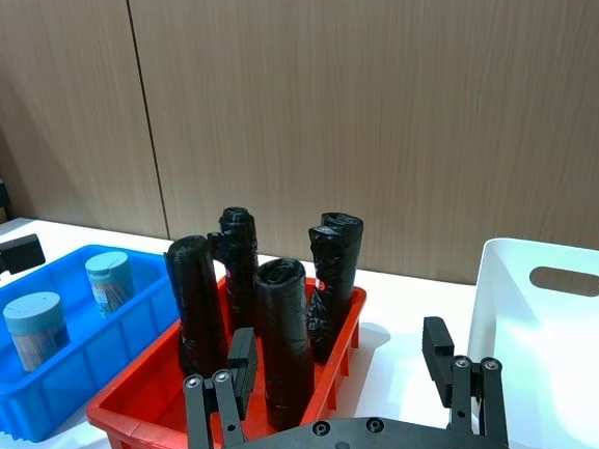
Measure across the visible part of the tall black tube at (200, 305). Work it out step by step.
Actual size ≈ 3.7 cm
Endpoints: (178, 309), (219, 303)
Size in the image = √((219 - 178)² + (309 - 303)²) = 41 px
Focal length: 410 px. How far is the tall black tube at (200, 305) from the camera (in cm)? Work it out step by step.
Depth = focal length × actual size / size in the image = 410 × 3.7 / 41 = 37.0 cm
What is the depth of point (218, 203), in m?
0.703
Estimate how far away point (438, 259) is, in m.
0.610
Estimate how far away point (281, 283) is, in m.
0.324
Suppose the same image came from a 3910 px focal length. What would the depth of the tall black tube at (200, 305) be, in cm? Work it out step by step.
Depth = focal length × actual size / size in the image = 3910 × 3.7 / 41 = 352.9 cm
